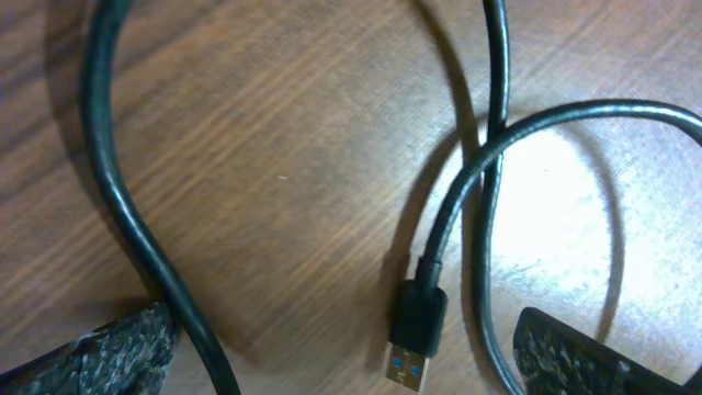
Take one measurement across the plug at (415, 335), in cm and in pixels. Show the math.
Physical size ~ 1.5 cm
Endpoints: (391, 330), (439, 341)
Size in pixels = sqrt((439 - 391)**2 + (341 - 330)**2) = 49 px
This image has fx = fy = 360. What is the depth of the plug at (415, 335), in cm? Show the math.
Distance from the camera = focal length * physical size / size in pixels = 360 * 1.5 / 49 = 11.0 cm
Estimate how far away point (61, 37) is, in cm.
8.6
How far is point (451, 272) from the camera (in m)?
0.123
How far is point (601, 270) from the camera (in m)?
0.143
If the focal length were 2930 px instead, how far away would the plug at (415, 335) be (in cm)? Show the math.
Distance from the camera = focal length * physical size / size in pixels = 2930 * 1.5 / 49 = 89.7 cm
